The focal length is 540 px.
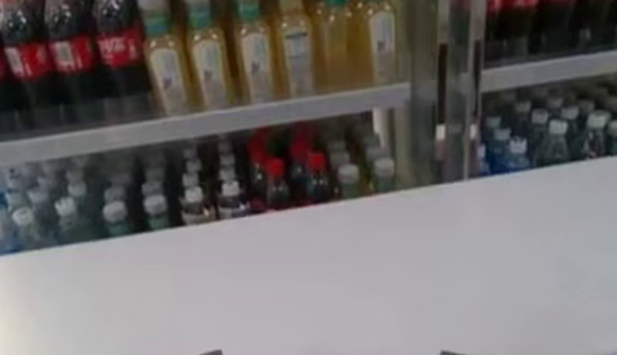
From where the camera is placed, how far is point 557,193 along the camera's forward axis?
40.9cm

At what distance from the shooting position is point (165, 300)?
13.06 inches

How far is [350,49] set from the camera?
3.083ft

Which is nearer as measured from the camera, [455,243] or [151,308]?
[151,308]

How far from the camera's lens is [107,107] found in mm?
894

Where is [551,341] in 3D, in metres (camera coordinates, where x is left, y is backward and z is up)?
(-0.128, -0.274, -0.086)

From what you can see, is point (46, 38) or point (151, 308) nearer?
point (151, 308)

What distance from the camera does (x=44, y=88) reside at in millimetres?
863

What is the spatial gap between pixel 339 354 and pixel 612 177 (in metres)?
0.284

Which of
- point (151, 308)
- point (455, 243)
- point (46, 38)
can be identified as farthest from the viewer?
point (46, 38)

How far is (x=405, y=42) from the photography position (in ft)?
2.985

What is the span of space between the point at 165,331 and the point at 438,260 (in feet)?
0.582

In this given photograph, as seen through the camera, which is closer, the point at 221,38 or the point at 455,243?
the point at 455,243

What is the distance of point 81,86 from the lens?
2.865 ft

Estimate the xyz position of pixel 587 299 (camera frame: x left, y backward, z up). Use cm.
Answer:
(-15.9, -30.1, -7.0)

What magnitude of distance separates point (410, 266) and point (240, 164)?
30.61 inches

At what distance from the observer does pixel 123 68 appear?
0.875 metres

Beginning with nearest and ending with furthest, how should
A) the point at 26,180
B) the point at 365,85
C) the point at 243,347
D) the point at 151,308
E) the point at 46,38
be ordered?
the point at 243,347
the point at 151,308
the point at 46,38
the point at 365,85
the point at 26,180

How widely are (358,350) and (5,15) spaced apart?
0.796 metres

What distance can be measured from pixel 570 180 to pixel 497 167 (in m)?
0.672

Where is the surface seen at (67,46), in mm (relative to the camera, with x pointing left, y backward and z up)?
(374, -842, 201)

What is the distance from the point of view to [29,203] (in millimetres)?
1006

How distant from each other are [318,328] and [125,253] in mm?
168
